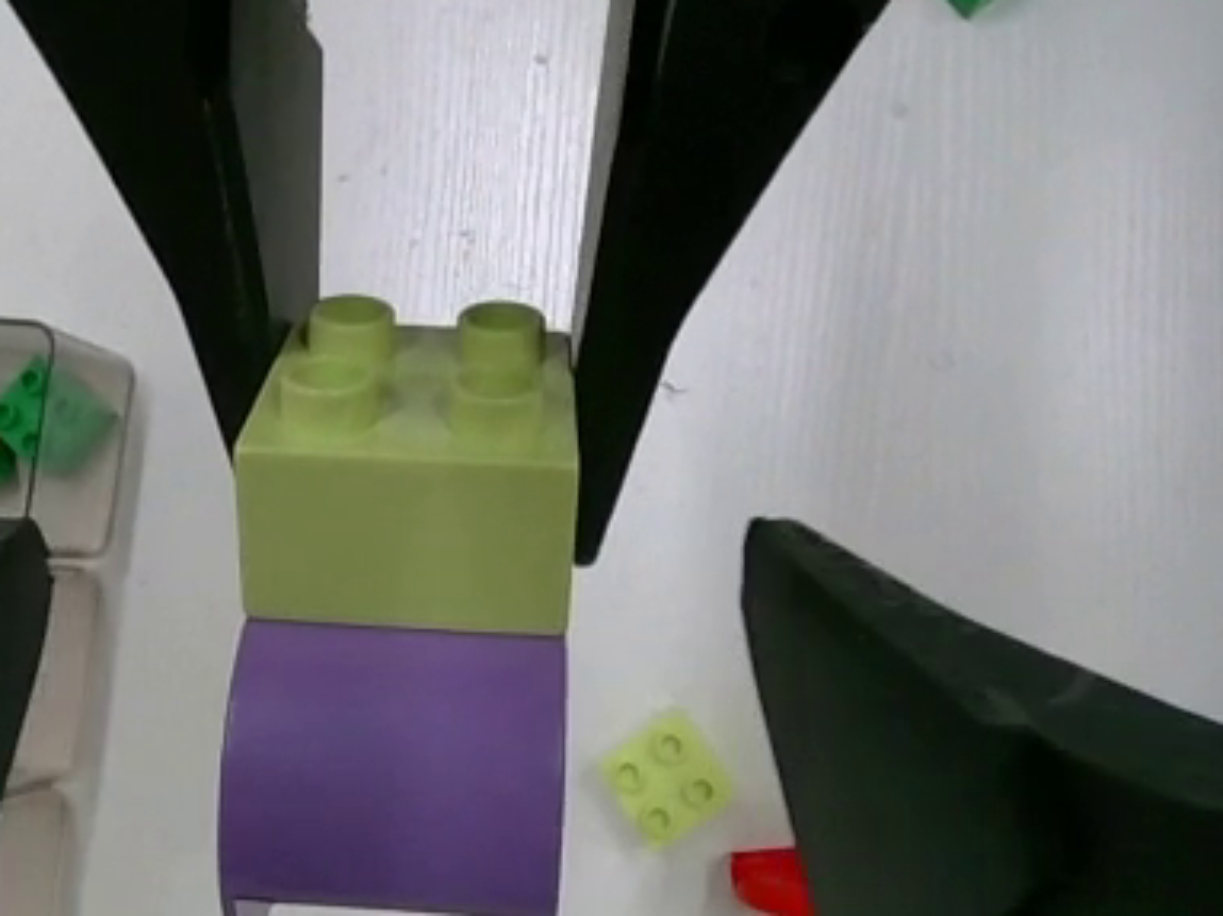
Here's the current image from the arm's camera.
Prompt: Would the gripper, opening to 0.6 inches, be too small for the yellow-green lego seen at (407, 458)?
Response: Yes.

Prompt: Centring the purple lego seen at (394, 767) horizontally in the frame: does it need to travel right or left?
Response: Right.

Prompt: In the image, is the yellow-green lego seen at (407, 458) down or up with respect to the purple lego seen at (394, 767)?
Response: Up.

